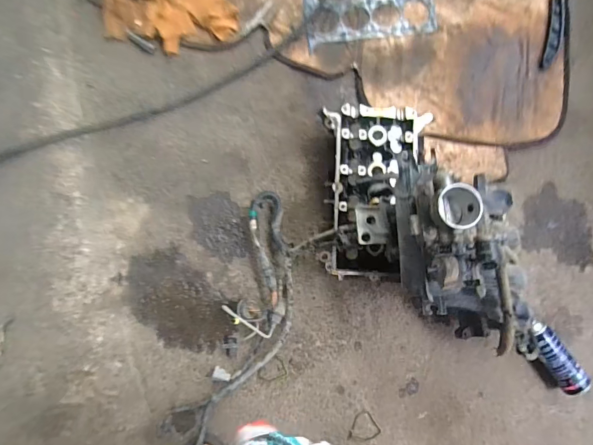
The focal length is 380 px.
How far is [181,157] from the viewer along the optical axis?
2.941 ft

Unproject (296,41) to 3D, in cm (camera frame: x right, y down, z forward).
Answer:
(0.0, -44.4, 92.5)

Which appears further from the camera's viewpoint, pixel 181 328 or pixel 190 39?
pixel 190 39

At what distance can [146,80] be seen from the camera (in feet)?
3.00

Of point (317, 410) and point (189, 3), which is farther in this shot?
point (189, 3)

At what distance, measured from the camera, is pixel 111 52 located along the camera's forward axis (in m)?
0.93

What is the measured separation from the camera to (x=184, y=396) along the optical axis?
81.0 cm

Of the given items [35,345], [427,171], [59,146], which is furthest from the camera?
[59,146]

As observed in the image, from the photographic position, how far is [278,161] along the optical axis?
88.6 centimetres

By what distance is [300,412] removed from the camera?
0.81 m

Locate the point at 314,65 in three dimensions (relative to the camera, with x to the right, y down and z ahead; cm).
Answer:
(4.5, -38.4, 91.8)

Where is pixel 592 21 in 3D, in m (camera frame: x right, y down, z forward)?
(0.775, -0.524, 0.939)

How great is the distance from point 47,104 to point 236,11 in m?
0.48

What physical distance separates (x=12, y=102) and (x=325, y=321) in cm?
84.7

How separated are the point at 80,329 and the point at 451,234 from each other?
2.439 ft

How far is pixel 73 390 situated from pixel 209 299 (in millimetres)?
308

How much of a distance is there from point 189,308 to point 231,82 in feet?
1.75

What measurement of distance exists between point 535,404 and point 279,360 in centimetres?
57.1

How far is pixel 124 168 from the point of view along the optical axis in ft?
2.93

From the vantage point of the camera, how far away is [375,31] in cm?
92.4

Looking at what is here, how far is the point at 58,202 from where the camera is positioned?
84.8cm

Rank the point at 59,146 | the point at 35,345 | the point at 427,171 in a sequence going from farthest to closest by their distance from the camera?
1. the point at 59,146
2. the point at 35,345
3. the point at 427,171
